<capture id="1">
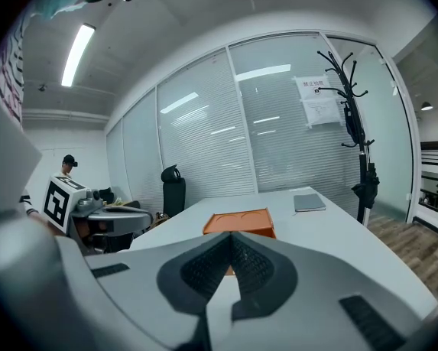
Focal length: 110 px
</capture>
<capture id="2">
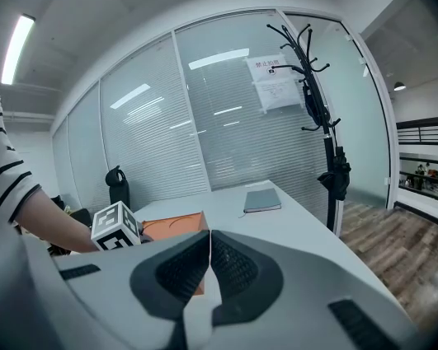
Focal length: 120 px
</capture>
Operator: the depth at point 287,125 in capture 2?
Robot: 0.836 m.
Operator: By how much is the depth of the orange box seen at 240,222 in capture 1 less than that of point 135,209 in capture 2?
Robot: 0.708 m.
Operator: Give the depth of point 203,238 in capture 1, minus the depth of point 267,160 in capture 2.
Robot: -0.814 m.
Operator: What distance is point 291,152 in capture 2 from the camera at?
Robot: 0.868 m.
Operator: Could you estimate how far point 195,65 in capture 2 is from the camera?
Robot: 0.826 m.
